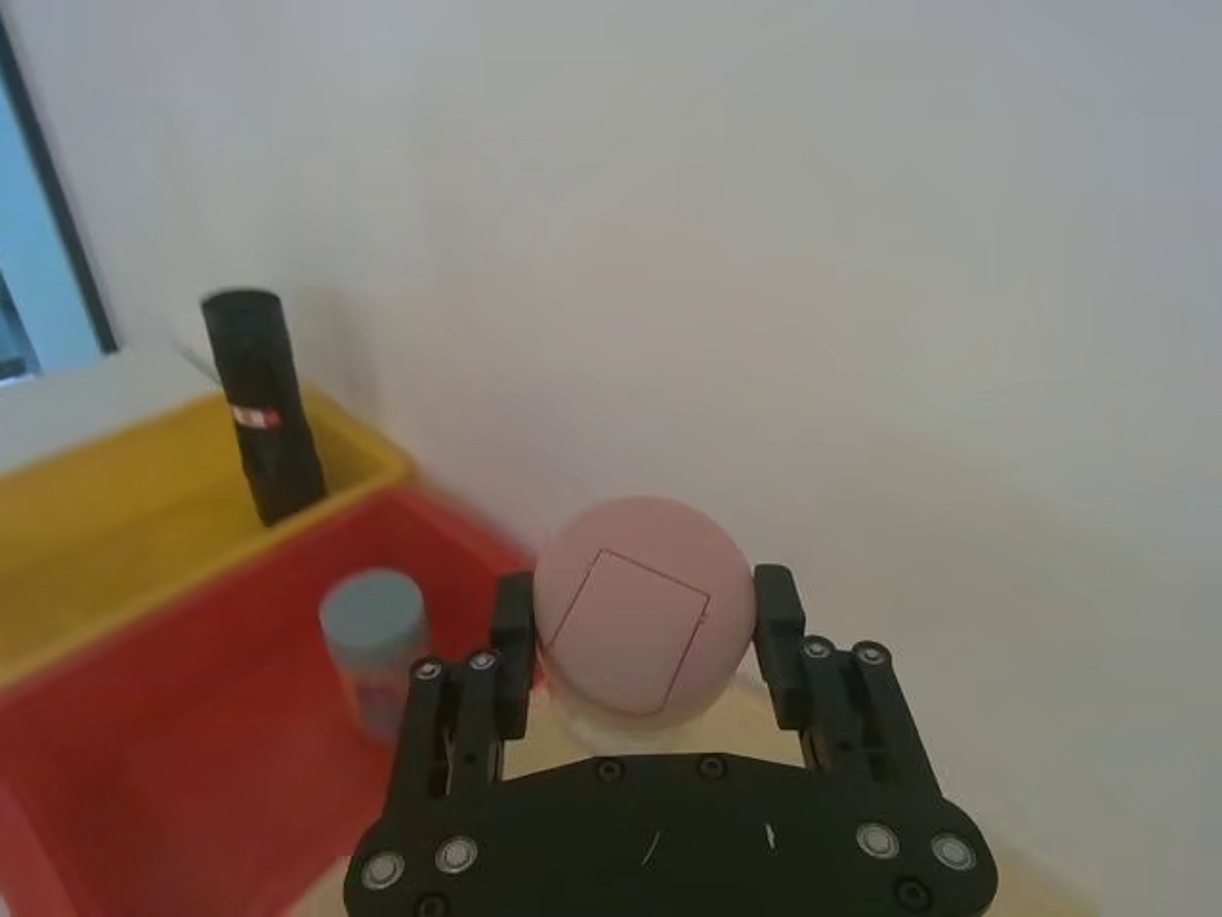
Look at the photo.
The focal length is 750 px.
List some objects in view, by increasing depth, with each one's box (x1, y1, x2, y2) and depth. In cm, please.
clear jar with lid: [321, 569, 430, 743], 35.5 cm
red plastic bin: [0, 491, 527, 917], 37.9 cm
black bottle: [202, 288, 327, 525], 43.1 cm
yellow plastic bin: [0, 392, 414, 692], 50.6 cm

